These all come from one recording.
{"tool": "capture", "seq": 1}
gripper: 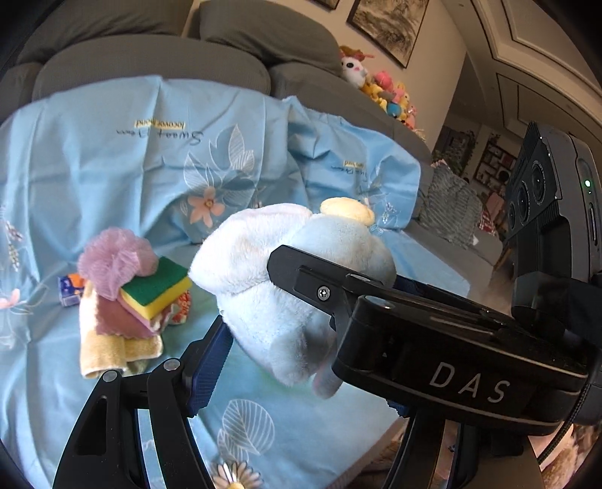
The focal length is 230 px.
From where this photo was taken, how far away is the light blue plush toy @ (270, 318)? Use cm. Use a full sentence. The light blue plush toy @ (270, 318) has a depth from the camera of 9.7 cm.
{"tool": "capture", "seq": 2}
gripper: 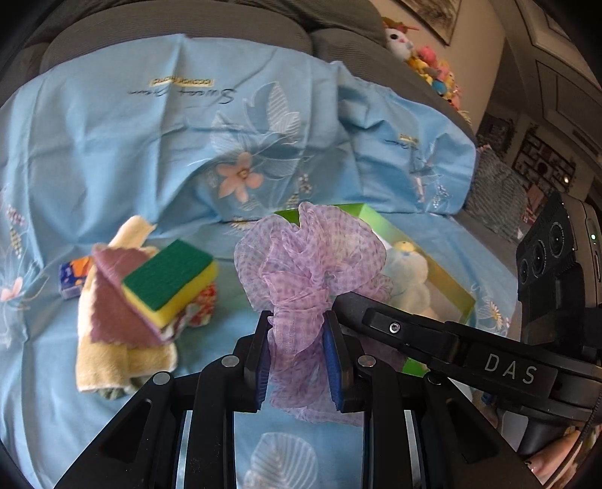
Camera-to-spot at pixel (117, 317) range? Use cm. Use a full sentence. Looking through the camera, the spot at pixel (117, 317) is about 17.5 cm away.
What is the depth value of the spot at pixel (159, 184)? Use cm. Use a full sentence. Relative to the camera, the spot at pixel (159, 184) sits at a depth of 28.5 cm.
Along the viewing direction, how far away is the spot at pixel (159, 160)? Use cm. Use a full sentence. The estimated depth of the spot at pixel (159, 160) from the camera is 26.7 cm.
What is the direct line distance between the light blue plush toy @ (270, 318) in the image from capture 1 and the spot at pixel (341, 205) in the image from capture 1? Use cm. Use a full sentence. The vector from the light blue plush toy @ (270, 318) in the image from capture 1 to the spot at pixel (341, 205) in the image from capture 1 has a length of 6.7 cm.
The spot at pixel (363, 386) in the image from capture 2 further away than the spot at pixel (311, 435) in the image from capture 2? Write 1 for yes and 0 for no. 0
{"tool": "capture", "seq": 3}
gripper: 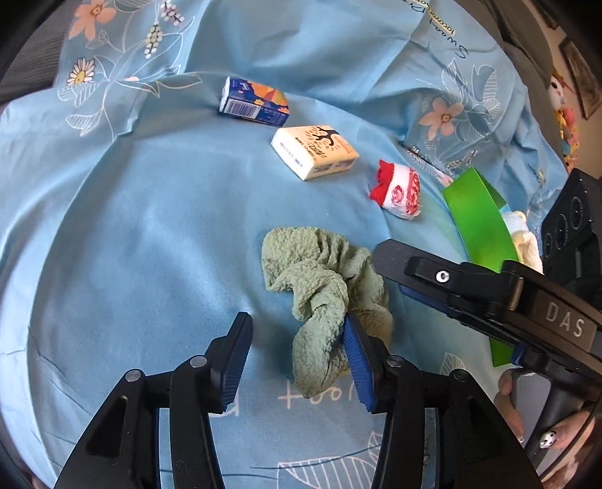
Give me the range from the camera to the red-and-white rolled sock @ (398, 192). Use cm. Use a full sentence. Looking through the camera, the red-and-white rolled sock @ (398, 192) is about 20.6 cm away.
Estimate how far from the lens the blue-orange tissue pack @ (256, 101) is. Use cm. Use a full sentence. The blue-orange tissue pack @ (256, 101) appears at a camera distance of 19.3 cm.
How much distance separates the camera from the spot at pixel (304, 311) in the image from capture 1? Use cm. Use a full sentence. The depth of the spot at pixel (304, 311) in the image from capture 1 is 9.7 cm.
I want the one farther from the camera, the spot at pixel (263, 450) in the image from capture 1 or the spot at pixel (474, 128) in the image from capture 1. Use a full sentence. Checking the spot at pixel (263, 450) in the image from capture 1 against the spot at pixel (474, 128) in the image from capture 1, the farther from the camera turns out to be the spot at pixel (474, 128) in the image from capture 1.
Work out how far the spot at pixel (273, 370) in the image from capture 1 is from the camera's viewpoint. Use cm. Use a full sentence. From the lens, the spot at pixel (273, 370) in the image from capture 1 is about 9.7 cm away.
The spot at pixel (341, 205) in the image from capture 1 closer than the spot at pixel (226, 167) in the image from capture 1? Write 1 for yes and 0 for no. 1
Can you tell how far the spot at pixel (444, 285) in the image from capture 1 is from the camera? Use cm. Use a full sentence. The spot at pixel (444, 285) in the image from capture 1 is at a depth of 62.7 cm.
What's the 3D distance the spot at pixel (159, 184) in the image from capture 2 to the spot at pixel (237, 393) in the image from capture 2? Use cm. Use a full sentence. The direct distance between the spot at pixel (159, 184) in the image from capture 2 and the spot at pixel (237, 393) in the image from capture 2 works out to 32.4 cm.
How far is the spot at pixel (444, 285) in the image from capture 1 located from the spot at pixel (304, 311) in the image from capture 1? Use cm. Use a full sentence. The real-world distance between the spot at pixel (444, 285) in the image from capture 1 and the spot at pixel (304, 311) in the image from capture 1 is approximately 70.5 cm.
